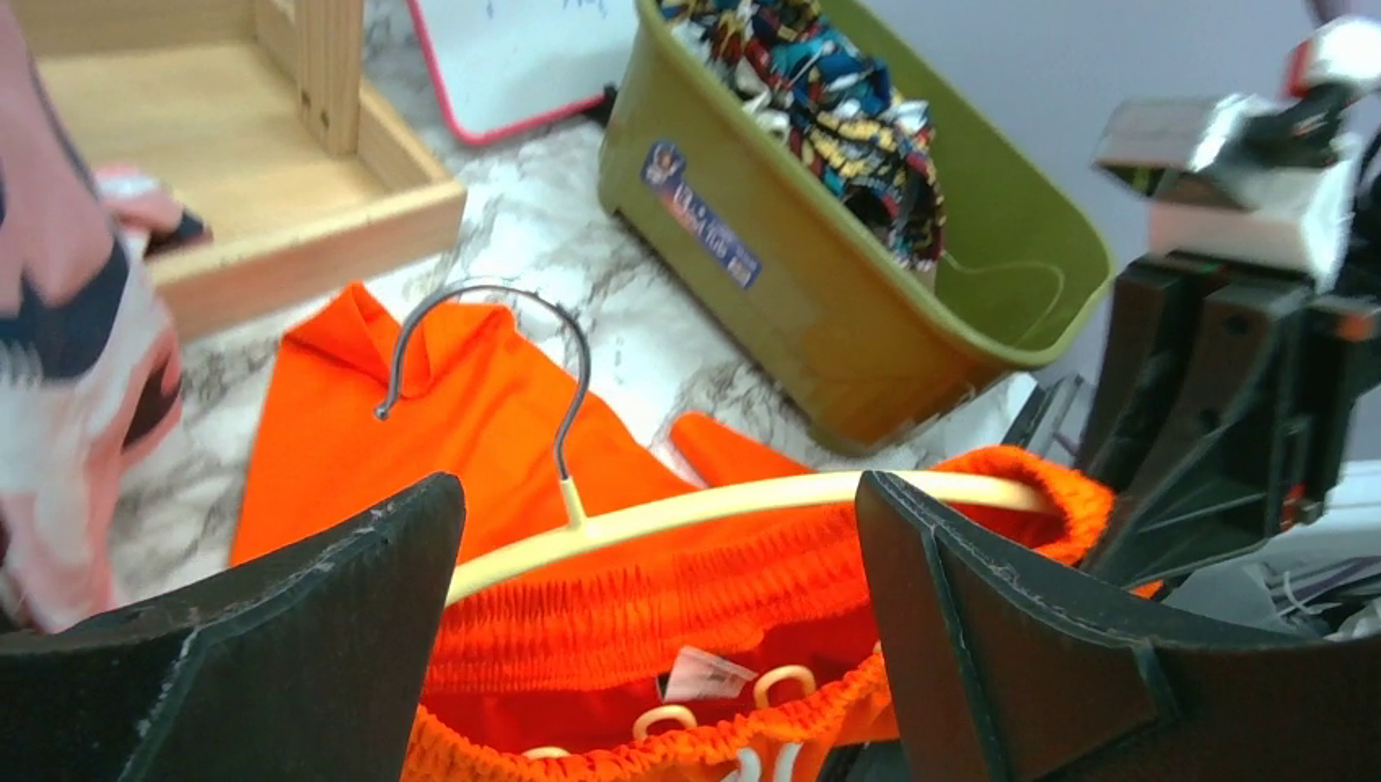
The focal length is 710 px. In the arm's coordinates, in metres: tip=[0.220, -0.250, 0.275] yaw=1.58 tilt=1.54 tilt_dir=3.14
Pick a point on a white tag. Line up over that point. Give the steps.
White tag: pixel (707, 676)
Going straight down, the gripper lands at: (480, 718)
Gap right in the picture ≈ 0.078 m
Gap up in the picture ≈ 0.010 m
Picture right, in the arm's axes = (cos(yaw), sin(yaw)) = (cos(1.58), sin(1.58)) = (-0.009, 1.000)
Picture up, in the arm's axes = (-sin(yaw), cos(yaw)) = (-1.000, -0.009)
Move = gap right × picture right + gap up × picture up = 0.078 × (-0.009, 1.000) + 0.010 × (-1.000, -0.009) = (-0.011, 0.078) m
Goal = tip + move = (0.220, -0.250) + (-0.011, 0.078) = (0.209, -0.172) m
Length of the move = √((-0.011)² + 0.078²) = 0.079 m
Already lined up (within 0.02 m)? 0.079 ≥ 0.02, so no
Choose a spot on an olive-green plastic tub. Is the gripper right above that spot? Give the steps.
Olive-green plastic tub: pixel (880, 351)
Going straight down, the gripper lands at: (480, 718)
Gap right in the picture ≈ 0.198 m
Gap up in the picture ≈ 0.223 m
Picture right, in the arm's axes = (cos(yaw), sin(yaw)) = (cos(1.58), sin(1.58)) = (-0.009, 1.000)
Picture up, in the arm's axes = (-sin(yaw), cos(yaw)) = (-1.000, -0.009)
Move = gap right × picture right + gap up × picture up = 0.198 × (-0.009, 1.000) + 0.223 × (-1.000, -0.009) = (-0.225, 0.196) m
Goal = tip + move = (0.220, -0.250) + (-0.225, 0.196) = (-0.005, -0.054) m
Length of the move = √((-0.225)² + 0.196²) = 0.298 m
Lined up (within 0.02 m)? 0.298 ≥ 0.02, so no
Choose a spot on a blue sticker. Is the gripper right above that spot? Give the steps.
Blue sticker: pixel (663, 170)
Going straight down, the gripper lands at: (480, 718)
Gap right in the picture ≈ 0.055 m
Gap up in the picture ≈ 0.364 m
Picture right, in the arm's axes = (cos(yaw), sin(yaw)) = (cos(1.58), sin(1.58)) = (-0.009, 1.000)
Picture up, in the arm's axes = (-sin(yaw), cos(yaw)) = (-1.000, -0.009)
Move = gap right × picture right + gap up × picture up = 0.055 × (-0.009, 1.000) + 0.364 × (-1.000, -0.009) = (-0.364, 0.052) m
Goal = tip + move = (0.220, -0.250) + (-0.364, 0.052) = (-0.144, -0.198) m
Length of the move = √((-0.364)² + 0.052²) = 0.368 m
Lined up (within 0.02 m)? 0.368 ≥ 0.02, so no
